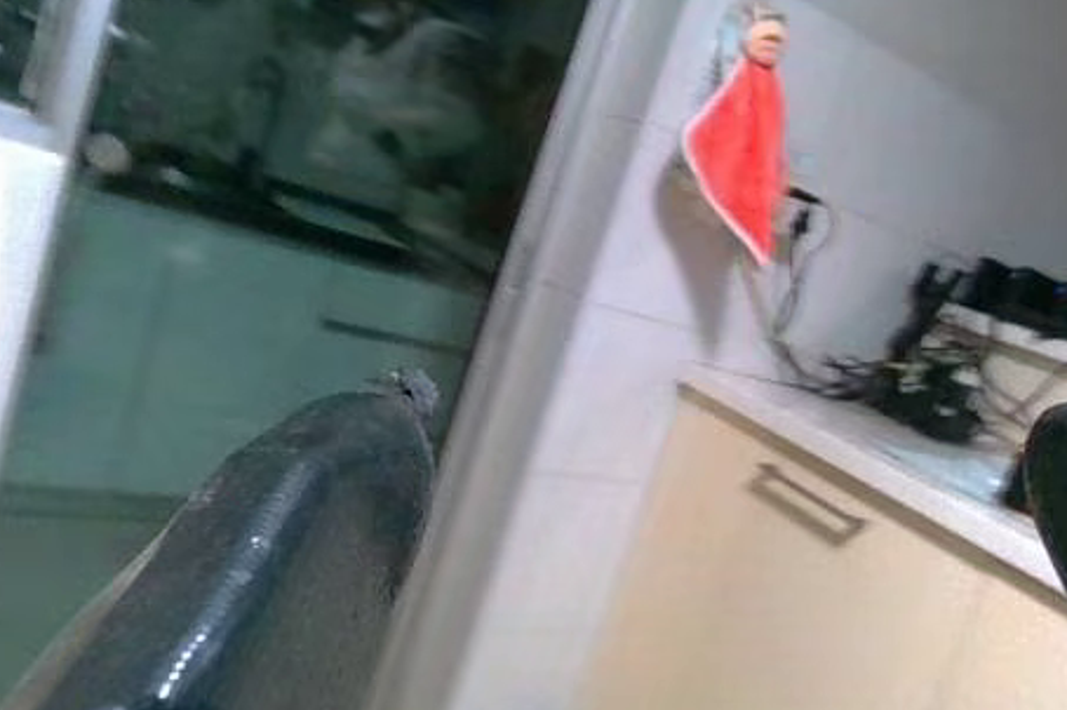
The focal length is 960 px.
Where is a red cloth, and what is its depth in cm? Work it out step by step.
Pixel: (729, 142)
Edges: (733, 69), (733, 231)
Size in pixels = 231 − 69 = 162 px
Physical size ≈ 19.2 cm
Depth = focal length × physical size / size in pixels = 960 × 19.2 / 162 = 113.8 cm
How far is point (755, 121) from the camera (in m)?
1.15
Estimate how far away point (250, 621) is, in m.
0.06
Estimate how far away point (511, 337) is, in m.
1.25
